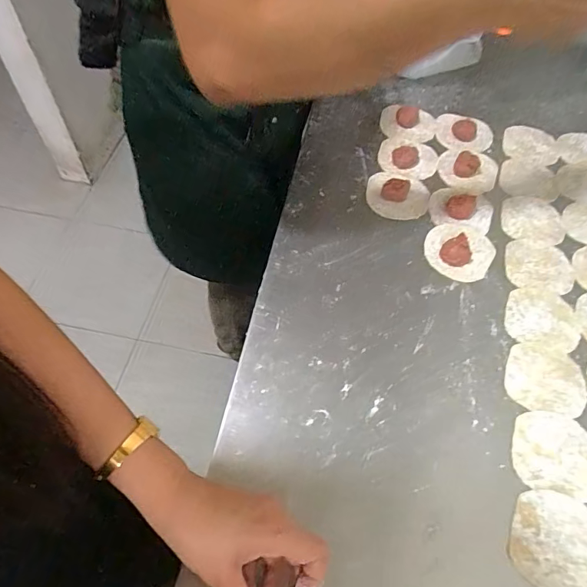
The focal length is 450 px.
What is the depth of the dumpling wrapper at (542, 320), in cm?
50.6
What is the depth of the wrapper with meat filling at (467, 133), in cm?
66.7
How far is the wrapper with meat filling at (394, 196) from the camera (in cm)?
58.5
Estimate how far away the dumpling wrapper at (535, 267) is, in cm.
54.7
